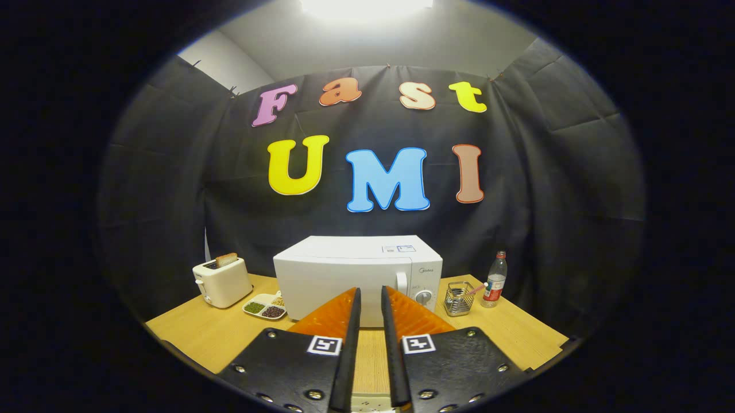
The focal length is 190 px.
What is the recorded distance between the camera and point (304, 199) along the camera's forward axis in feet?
2.57

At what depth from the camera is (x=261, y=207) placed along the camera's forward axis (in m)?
0.77

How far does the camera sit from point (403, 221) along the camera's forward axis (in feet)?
2.54

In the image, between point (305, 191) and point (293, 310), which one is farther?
point (305, 191)

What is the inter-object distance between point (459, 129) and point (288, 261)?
0.89m

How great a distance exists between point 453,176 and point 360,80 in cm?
75.7

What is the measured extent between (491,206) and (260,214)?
1056mm

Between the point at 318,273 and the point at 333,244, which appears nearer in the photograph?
the point at 318,273

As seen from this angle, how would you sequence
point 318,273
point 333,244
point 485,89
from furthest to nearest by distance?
point 485,89, point 333,244, point 318,273

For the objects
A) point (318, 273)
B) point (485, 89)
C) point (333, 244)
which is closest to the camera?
point (318, 273)

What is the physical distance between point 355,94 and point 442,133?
0.49 meters

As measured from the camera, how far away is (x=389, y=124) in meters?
0.75

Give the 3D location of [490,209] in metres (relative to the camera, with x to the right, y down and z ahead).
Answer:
(0.517, -0.022, 0.719)

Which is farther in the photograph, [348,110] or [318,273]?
[348,110]

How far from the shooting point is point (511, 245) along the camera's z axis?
0.68m

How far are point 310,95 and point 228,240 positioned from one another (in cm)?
97.8

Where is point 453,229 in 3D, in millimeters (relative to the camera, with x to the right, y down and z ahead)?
(344, 77, 751)

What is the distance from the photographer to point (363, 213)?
78.3cm

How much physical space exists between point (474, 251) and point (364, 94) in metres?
1.00

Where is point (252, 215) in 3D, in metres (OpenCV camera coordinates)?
(-0.576, 0.011, 0.767)

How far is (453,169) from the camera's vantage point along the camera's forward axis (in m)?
0.73

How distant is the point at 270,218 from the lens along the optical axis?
77.5cm

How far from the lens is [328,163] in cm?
78.1
